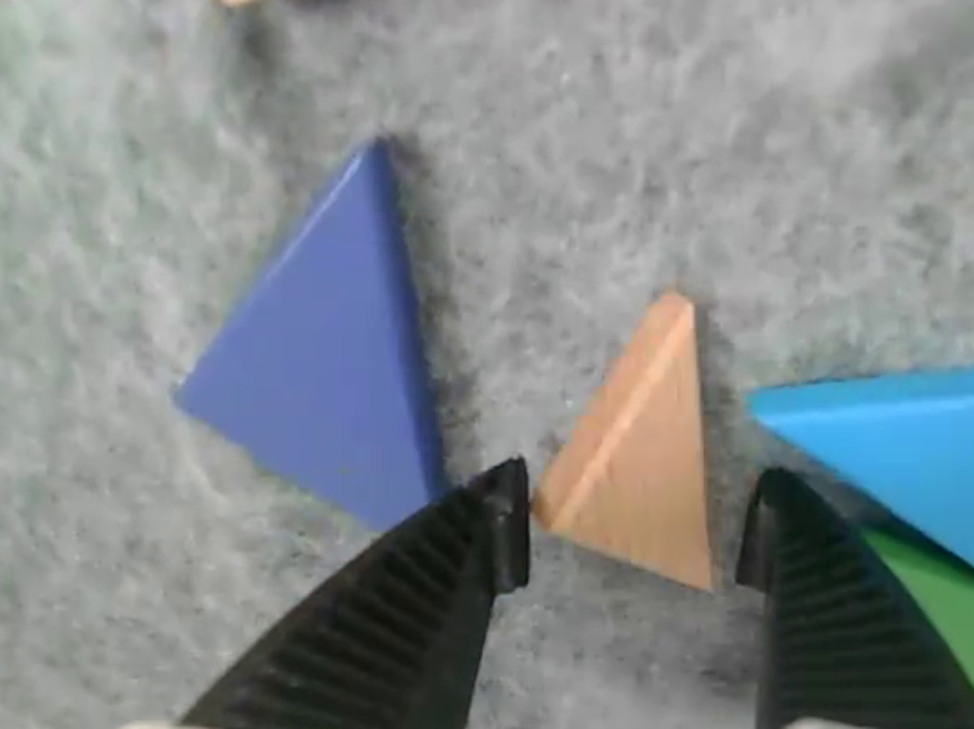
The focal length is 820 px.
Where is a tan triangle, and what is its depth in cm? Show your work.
Pixel: (637, 448)
Edge pixels: (562, 450), (705, 439)
Size in the image = √((705 - 562)² + (450 - 439)²) = 143 px
Real size ≈ 2.0 cm
Distance = focal length × real size / size in the image = 820 × 2.0 / 143 = 11.5 cm
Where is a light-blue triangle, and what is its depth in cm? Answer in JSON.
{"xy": [922, 452], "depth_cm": 10.2}
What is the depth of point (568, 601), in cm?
13.2
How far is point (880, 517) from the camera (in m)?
0.117
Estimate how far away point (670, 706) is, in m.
0.140
